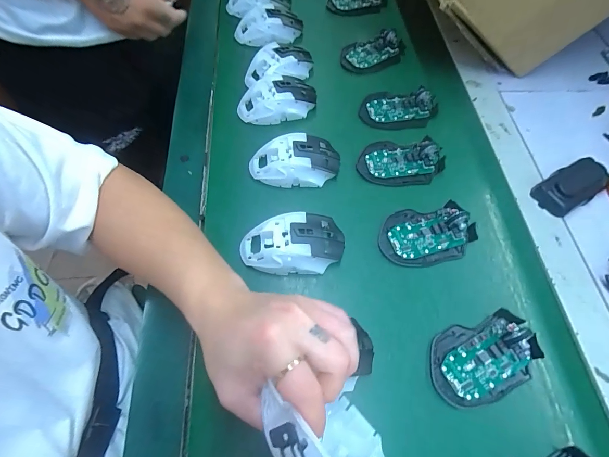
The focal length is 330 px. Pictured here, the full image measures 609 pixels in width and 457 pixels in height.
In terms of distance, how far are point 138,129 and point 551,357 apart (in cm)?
70.0

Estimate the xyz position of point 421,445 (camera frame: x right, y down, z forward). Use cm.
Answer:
(10.7, 19.9, 30.4)

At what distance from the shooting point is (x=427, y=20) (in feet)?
1.99

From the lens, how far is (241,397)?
23.6cm

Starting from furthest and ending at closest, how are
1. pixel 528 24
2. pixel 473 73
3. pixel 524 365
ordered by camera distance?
pixel 473 73, pixel 528 24, pixel 524 365

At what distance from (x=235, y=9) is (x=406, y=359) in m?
0.64

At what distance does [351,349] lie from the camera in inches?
9.59

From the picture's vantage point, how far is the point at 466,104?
531mm

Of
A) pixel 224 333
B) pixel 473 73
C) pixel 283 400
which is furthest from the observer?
pixel 473 73

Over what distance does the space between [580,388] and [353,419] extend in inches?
10.03

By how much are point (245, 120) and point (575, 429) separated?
52.1 cm

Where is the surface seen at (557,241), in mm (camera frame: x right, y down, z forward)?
(313, 16, 410)

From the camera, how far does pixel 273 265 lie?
0.36m

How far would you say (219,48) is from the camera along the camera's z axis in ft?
2.06

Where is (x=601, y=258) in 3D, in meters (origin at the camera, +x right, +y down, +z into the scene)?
(0.354, 0.036, 0.395)

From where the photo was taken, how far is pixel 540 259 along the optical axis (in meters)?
0.40

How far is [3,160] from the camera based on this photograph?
0.25 m

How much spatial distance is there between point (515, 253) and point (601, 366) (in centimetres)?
13.7

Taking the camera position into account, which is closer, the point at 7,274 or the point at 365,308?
the point at 7,274

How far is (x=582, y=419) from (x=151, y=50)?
74.2 cm

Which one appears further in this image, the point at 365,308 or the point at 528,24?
the point at 528,24

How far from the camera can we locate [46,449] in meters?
0.27
